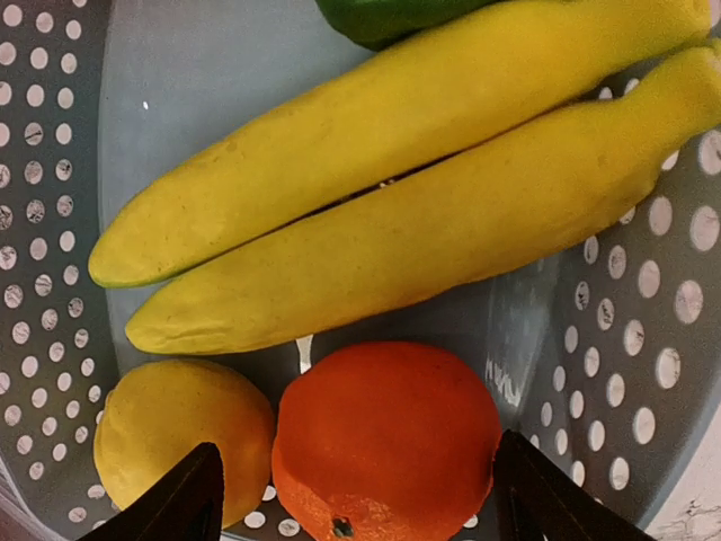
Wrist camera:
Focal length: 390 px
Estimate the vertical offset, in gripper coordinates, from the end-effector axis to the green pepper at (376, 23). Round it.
Go 10 cm up.
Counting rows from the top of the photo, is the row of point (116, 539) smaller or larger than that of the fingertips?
The row number is larger for point (116, 539).
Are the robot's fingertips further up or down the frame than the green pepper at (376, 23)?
In the frame, the robot's fingertips appear further down.
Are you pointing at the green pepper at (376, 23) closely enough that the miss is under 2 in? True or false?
false
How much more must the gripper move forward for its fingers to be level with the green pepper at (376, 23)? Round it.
Roughly 3 cm ahead of the tips.
